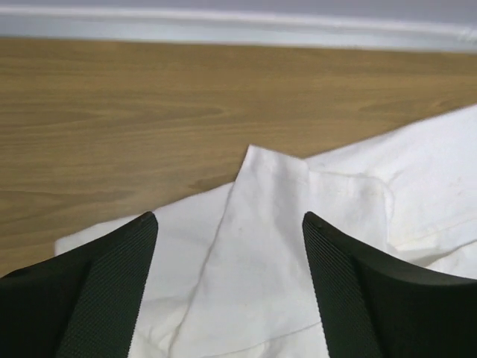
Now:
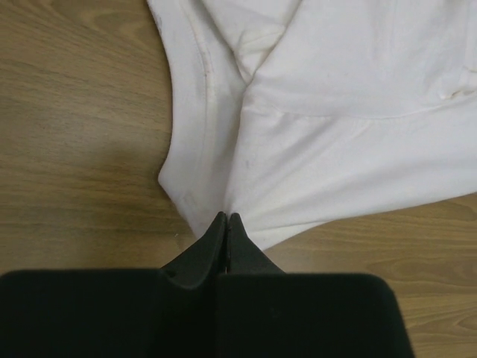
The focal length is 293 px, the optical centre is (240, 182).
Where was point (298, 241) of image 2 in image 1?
out of view
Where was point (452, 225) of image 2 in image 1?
out of view
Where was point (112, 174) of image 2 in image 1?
out of view
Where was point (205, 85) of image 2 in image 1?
out of view
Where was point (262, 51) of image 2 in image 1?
out of view
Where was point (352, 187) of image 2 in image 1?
out of view
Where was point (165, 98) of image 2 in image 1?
out of view
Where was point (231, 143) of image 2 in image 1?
out of view
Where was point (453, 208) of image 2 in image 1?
out of view
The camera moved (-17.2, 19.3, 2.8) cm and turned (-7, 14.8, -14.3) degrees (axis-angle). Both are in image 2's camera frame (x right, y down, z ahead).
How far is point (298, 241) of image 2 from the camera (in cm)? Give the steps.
In image 1: out of view, so can't triangulate
Estimated depth: about 24.2 cm
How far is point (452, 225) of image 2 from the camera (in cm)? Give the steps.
In image 1: out of view, so can't triangulate
Estimated depth: about 32.5 cm
